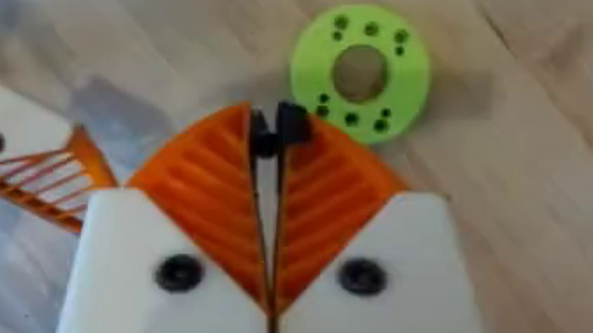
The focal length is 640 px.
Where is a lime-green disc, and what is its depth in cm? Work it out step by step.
Position in the image: (358, 74)
Endpoints: (302, 33), (423, 104)
Size in pixels = sqrt((423 - 302)^2 + (104 - 33)^2) = 140 px
Real size ≈ 8.7 cm
Depth = focal length * real size / size in pixels = 640 * 8.7 / 140 = 39.8 cm
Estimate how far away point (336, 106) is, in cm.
39.9
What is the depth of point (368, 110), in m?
0.40
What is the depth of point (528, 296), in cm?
41.8
